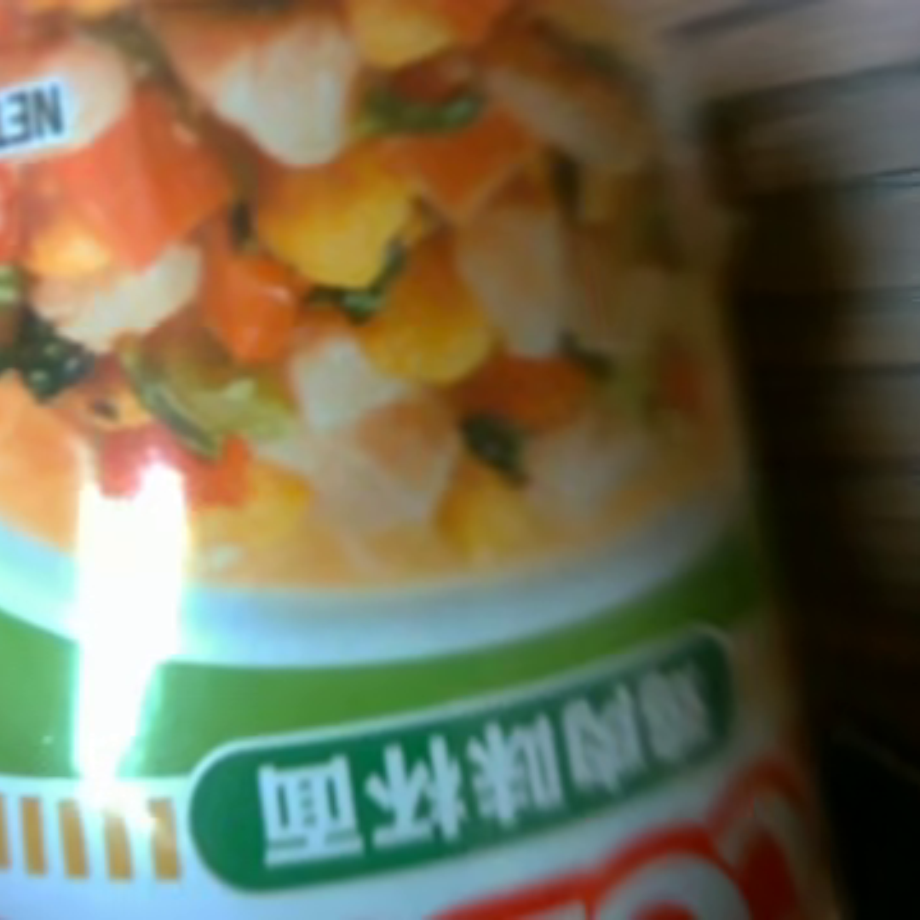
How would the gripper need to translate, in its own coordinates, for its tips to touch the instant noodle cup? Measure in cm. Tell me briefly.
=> Roughly 1 centimeter left, 4 centimeters up and 2 centimeters back.
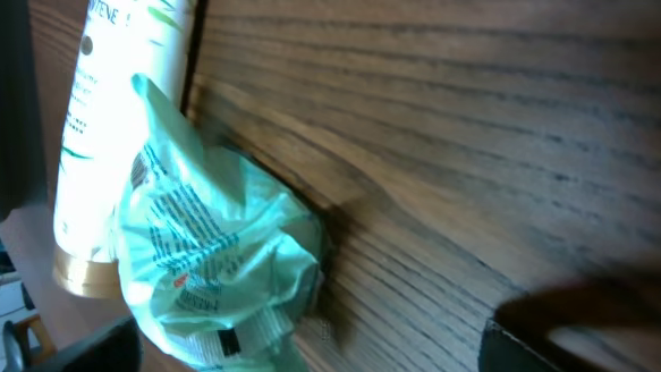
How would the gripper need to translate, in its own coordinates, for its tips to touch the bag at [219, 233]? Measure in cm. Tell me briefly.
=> Roughly 3 centimeters left, 1 centimeter up and 3 centimeters forward.
